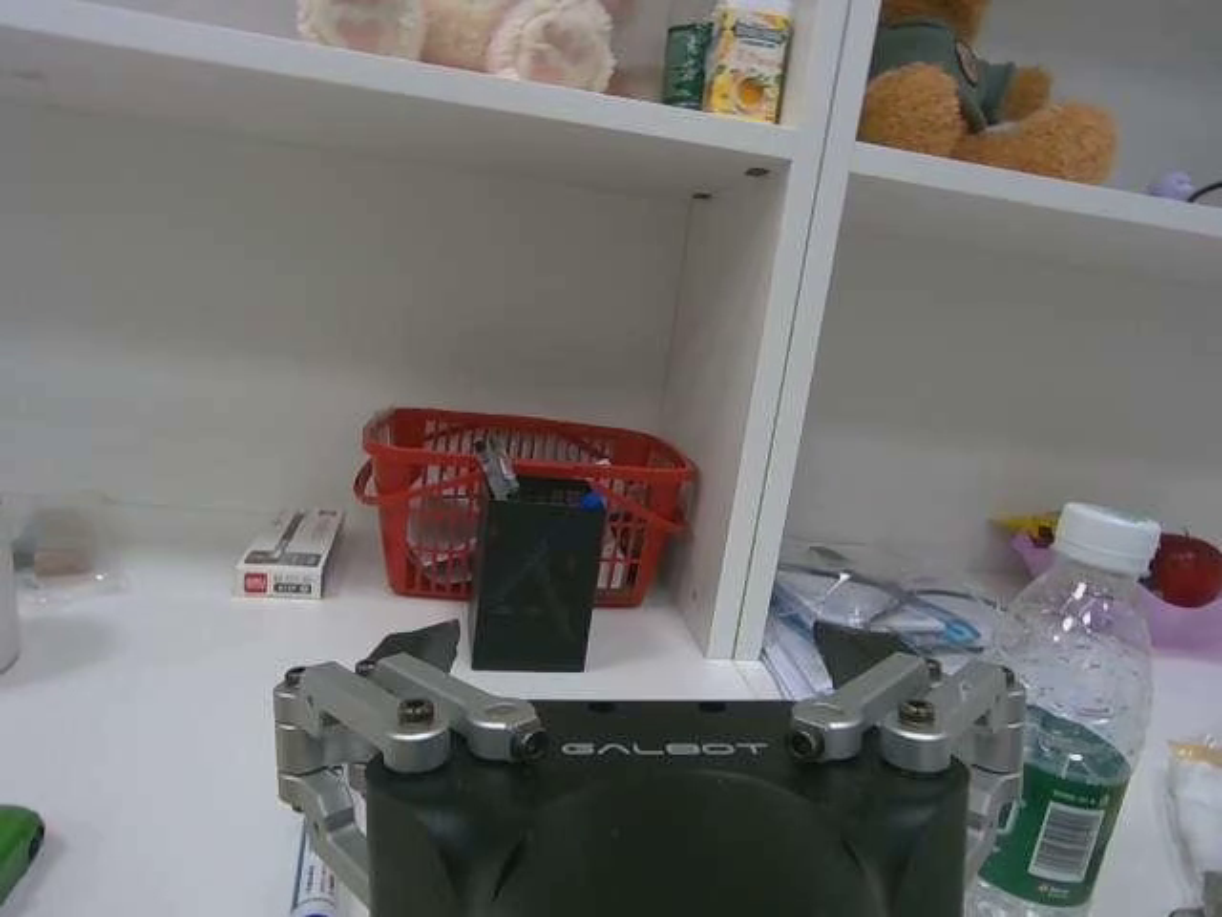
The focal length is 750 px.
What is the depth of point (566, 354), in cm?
68.9
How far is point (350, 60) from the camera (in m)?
0.401
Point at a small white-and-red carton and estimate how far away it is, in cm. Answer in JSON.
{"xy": [293, 554], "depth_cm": 54.0}
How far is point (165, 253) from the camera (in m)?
0.623
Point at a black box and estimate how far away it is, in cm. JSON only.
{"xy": [529, 575], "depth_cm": 45.1}
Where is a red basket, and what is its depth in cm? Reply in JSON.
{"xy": [413, 459], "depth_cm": 50.3}
